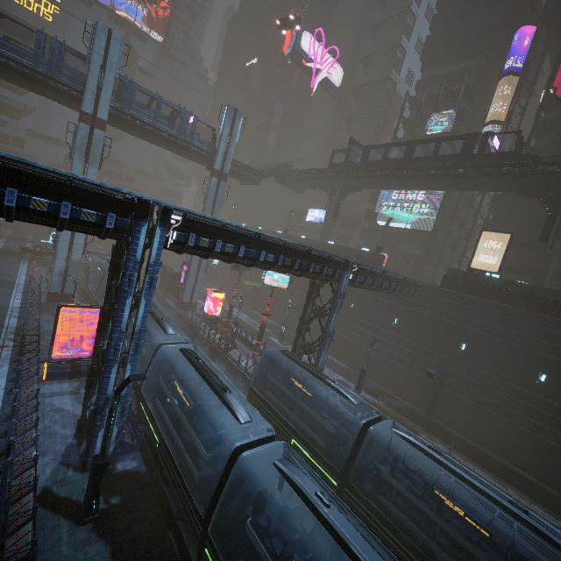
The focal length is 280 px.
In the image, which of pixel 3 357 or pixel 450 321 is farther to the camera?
pixel 450 321

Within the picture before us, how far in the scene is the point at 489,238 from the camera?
35031mm

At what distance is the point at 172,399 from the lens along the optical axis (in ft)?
42.4

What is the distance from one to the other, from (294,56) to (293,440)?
62.9 m

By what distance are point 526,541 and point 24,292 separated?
44779 mm

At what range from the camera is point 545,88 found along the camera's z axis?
100ft

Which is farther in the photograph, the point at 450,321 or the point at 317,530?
the point at 450,321

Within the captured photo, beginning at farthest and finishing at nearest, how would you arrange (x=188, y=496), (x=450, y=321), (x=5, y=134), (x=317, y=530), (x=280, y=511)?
(x=5, y=134), (x=450, y=321), (x=188, y=496), (x=280, y=511), (x=317, y=530)

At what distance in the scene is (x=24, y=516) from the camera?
919cm

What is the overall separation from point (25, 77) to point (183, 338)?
2774cm

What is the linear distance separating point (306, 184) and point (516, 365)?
3741cm

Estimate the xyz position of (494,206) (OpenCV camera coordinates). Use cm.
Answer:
(2591, -895, 3391)

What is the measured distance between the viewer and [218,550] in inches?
338

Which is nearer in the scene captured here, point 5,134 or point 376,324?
point 376,324

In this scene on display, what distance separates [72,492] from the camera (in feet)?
37.0

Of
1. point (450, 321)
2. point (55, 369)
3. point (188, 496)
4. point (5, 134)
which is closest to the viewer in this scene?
point (188, 496)

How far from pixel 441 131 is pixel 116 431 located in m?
47.2

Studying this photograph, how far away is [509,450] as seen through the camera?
880 inches

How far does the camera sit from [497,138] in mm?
28109

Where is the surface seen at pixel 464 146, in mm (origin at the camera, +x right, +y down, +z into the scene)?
(18260, -13292, 27891)

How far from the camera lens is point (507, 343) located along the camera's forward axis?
23141 millimetres

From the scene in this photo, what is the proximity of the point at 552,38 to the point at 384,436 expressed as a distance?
53.1 m

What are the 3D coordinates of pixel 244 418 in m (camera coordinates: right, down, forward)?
(-1.37, 5.18, 10.53)
